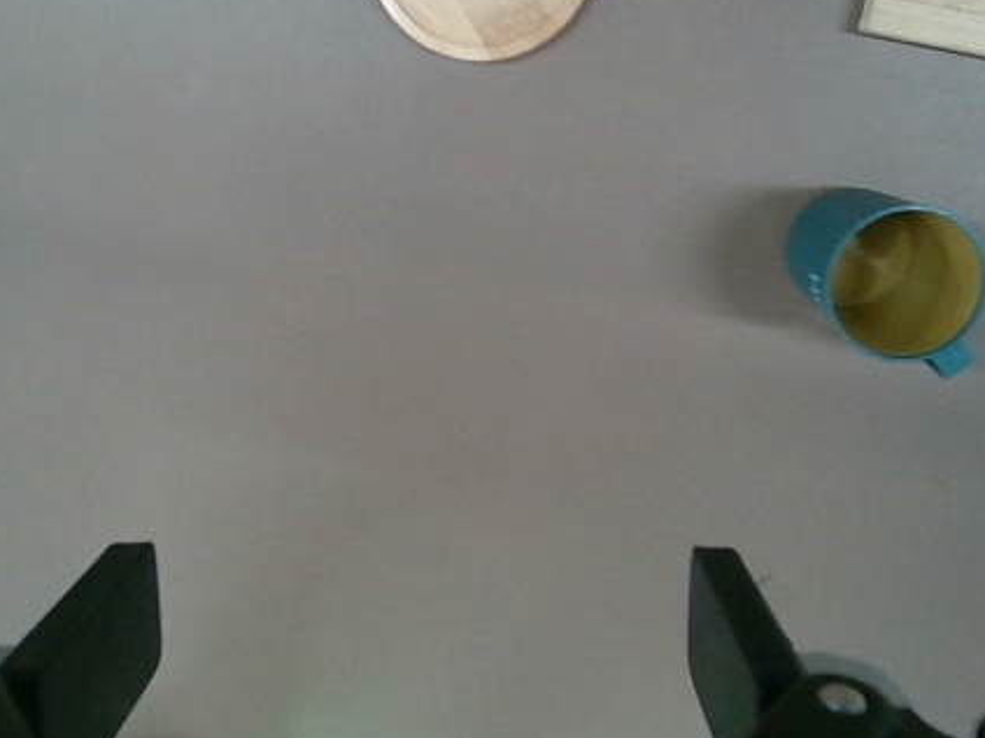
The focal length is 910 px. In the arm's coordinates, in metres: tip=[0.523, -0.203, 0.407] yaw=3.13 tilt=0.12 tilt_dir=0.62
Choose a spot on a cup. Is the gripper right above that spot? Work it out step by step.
Cup: at (895, 268)
Where the gripper would land: (527, 250)
Error right in the picture ≈ 0.218 m
Error up in the picture ≈ -0.009 m
Picture right, in the arm's axes = (cos(yaw), sin(yaw)) = (cos(3.13), sin(3.13)) = (-1.000, 0.012)
Picture up, in the arm's axes = (-sin(yaw), cos(yaw)) = (-0.012, -1.000)
Move = error right · picture right + error up · picture up = 0.218 · (-1.000, 0.012) + (-0.009) · (-0.012, -1.000) = (-0.218, 0.012) m
Goal = tip + move = (0.523, -0.203) + (-0.218, 0.012) = (0.305, -0.191) m
Distance to move = √((-0.218)² + 0.012²) = 0.218 m
Lined up (within 0.02 m)? 0.218 ≥ 0.02, so no
